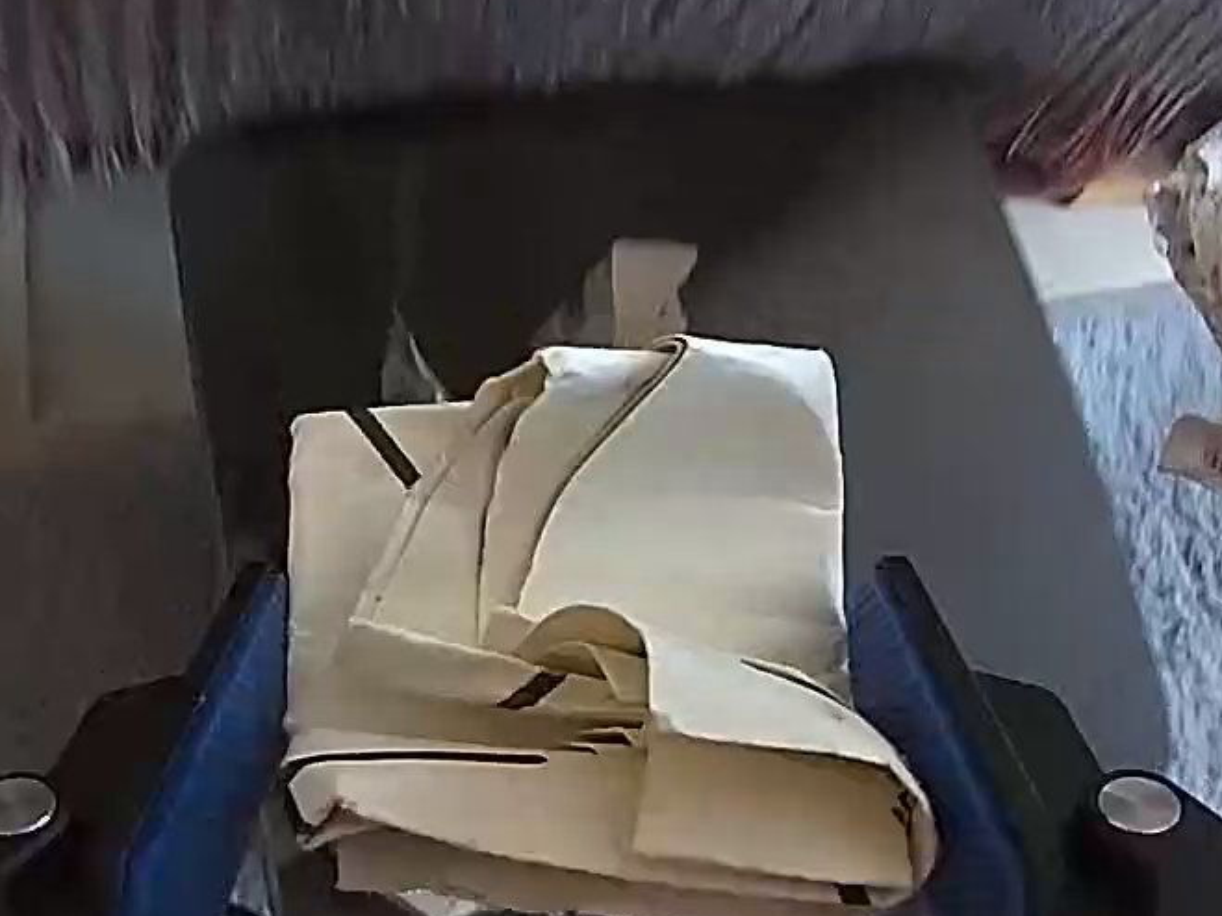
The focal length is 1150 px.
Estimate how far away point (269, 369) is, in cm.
20.7
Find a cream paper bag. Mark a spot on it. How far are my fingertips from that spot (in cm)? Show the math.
Where the fingertips would meet: pixel (578, 594), depth ≈ 13.1 cm
Cream paper bag: pixel (562, 594), depth ≈ 10.4 cm
Ahead = object depth − fingertip depth = 10.4 − 13.1 = -2.7 cm
Right of the fingertips ≈ -0.1 cm
Down from the fingertips ≈ -0.7 cm
Distance = √(ahead² + right² + down²) = √((-2.7)² + (-0.1)² + (-0.7)²) = 2.8 cm
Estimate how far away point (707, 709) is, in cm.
8.7
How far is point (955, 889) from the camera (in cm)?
7.6
